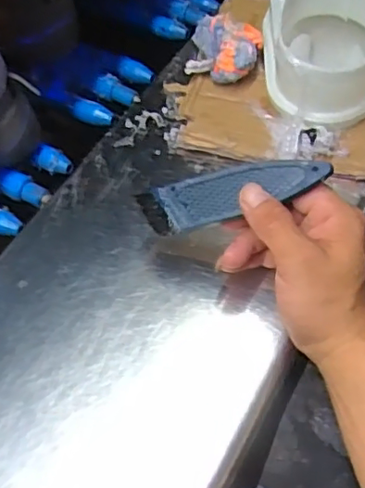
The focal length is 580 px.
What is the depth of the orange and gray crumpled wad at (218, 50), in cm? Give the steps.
Opposite edges: (191, 39), (257, 59)
Real size across the view ≈ 6.2 cm
Apparent size = √((257 − 191)² + (59 − 39)²) = 69 px
Distance = focal length × real size / apparent size = 580 × 6.2 / 69 = 52.1 cm
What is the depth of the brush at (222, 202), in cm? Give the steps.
Opposite edges: (144, 216), (331, 164)
Real size across the view ≈ 12.8 cm
Apparent size = √((331 − 144)² + (216 − 164)²) = 194 px
Distance = focal length × real size / apparent size = 580 × 12.8 / 194 = 38.3 cm
